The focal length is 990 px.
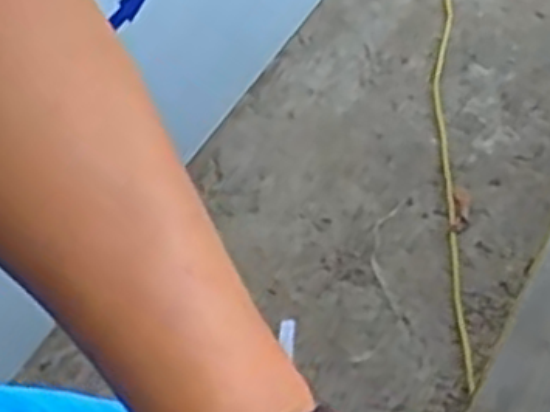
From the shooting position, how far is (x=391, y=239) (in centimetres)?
140.7

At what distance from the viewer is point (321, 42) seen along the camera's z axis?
166.8 centimetres

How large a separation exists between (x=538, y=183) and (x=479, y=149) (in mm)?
113

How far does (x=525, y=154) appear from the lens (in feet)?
4.748

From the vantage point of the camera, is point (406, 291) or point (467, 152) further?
point (467, 152)

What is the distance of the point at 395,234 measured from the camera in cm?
141.2

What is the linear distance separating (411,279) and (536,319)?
908 mm

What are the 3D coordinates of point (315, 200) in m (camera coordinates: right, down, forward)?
(0.060, -0.008, 1.447)

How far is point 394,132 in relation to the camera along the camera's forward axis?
5.012ft

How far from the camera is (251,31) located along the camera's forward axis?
1862 mm

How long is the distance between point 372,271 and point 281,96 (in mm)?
361

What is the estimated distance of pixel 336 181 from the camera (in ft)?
4.803

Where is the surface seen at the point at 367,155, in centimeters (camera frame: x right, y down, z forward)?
(14.2, -7.6, 150.2)

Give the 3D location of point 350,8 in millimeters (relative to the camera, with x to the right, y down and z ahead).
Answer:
(133, -349, 1728)

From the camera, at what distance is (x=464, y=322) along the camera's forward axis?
1.302m

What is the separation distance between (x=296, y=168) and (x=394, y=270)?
0.221 m

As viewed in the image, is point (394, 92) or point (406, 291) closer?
point (406, 291)

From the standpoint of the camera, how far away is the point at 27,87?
1.071ft

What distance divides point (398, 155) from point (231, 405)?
1.157 m

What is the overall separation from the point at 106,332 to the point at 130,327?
10 millimetres
